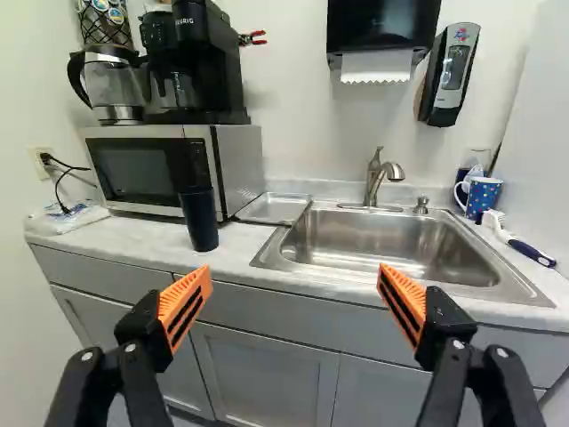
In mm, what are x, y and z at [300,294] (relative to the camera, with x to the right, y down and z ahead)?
(19, 164, 485)

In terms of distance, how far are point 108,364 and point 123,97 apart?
35.61 inches

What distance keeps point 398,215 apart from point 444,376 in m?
0.821

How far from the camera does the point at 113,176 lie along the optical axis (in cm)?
73.8

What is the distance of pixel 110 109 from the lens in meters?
0.687

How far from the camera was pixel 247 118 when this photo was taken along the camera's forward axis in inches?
33.25

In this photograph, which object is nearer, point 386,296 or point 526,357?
point 386,296

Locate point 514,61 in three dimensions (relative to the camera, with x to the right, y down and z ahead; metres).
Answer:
(0.731, -0.533, 0.661)

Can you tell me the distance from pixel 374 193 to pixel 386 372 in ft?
1.918

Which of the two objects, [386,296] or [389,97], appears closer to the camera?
[386,296]

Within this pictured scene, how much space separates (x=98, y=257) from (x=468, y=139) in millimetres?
1315

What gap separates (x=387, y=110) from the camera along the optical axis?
32.55 inches

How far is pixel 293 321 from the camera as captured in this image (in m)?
0.517

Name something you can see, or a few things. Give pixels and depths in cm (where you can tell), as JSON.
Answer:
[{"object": "brush", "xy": [524, 249], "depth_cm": 54.1}, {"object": "dark tall cup", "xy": [200, 219], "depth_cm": 54.2}, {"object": "soap dispenser", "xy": [452, 75], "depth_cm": 66.5}, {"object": "sink", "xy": [382, 244], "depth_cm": 86.5}, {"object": "microwave", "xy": [151, 173], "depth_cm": 69.1}, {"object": "faucet", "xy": [380, 179]}]

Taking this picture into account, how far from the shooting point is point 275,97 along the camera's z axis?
902 mm

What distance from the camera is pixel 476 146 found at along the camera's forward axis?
79.4 cm

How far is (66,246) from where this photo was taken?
2.081 ft

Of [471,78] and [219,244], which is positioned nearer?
[219,244]
